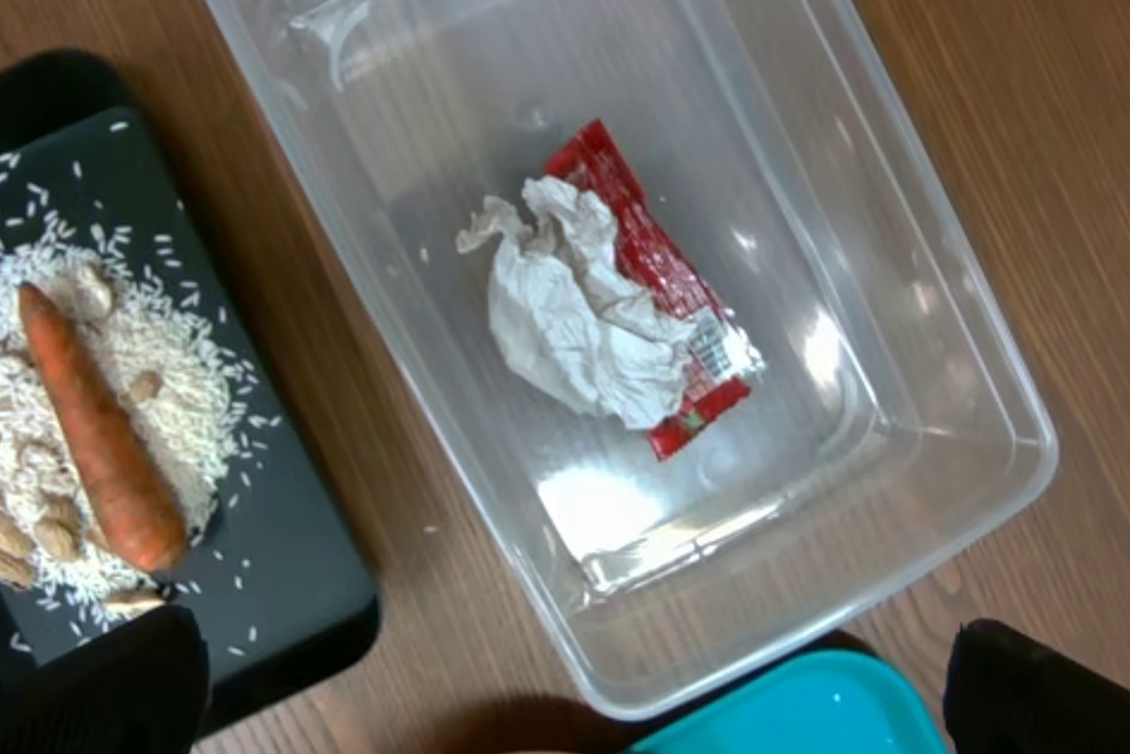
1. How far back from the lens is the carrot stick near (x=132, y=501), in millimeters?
315 mm
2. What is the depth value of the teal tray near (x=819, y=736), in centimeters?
37.0 cm
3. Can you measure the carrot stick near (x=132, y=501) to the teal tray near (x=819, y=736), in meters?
0.325 m
